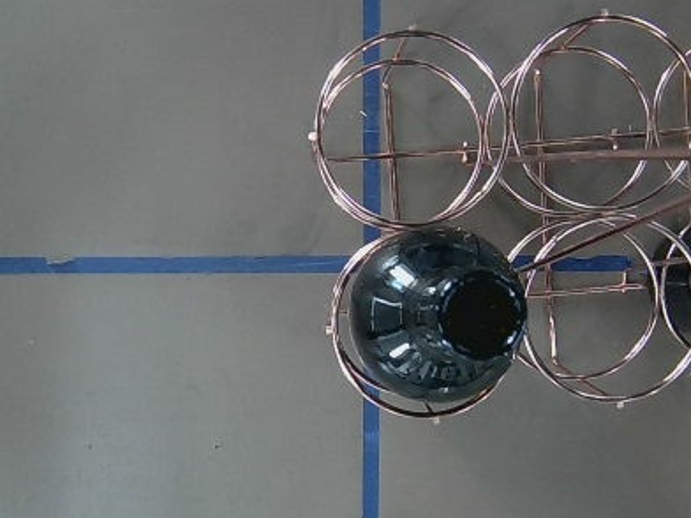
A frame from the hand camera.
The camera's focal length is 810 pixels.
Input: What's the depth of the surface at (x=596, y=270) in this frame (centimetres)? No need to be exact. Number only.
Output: 48
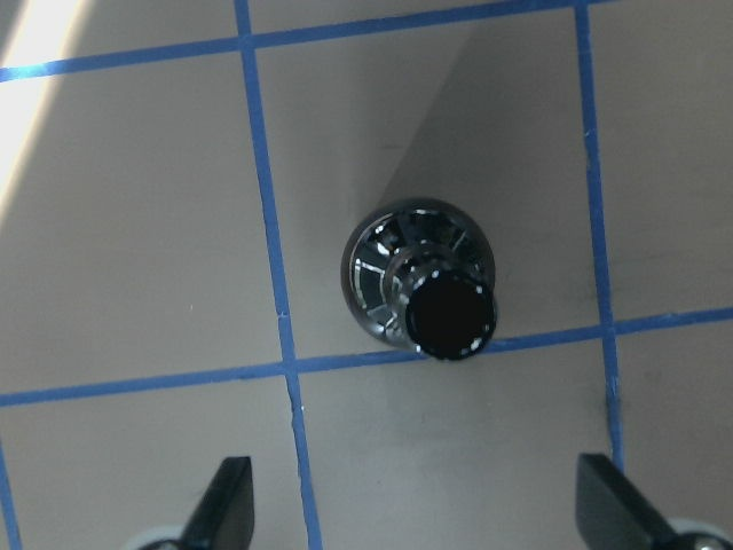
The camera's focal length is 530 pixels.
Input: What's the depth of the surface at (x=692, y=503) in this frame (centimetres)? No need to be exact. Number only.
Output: 41
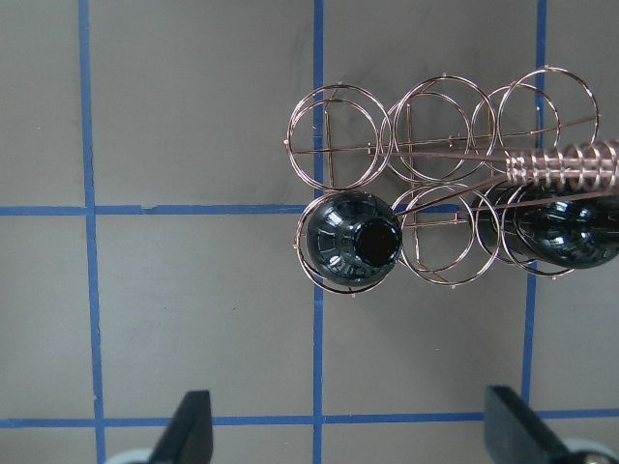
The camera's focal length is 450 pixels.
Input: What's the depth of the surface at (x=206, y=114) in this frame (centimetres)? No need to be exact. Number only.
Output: 47
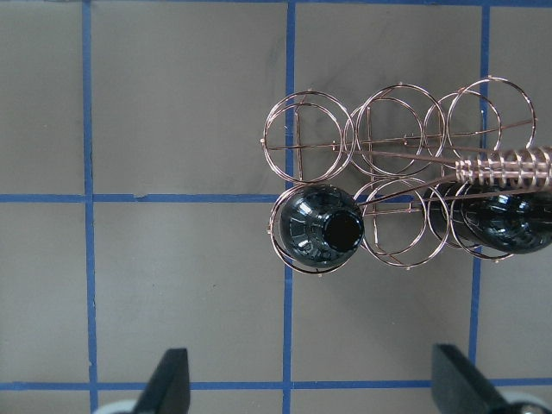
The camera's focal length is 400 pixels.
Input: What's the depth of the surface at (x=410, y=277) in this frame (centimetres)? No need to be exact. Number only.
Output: 50
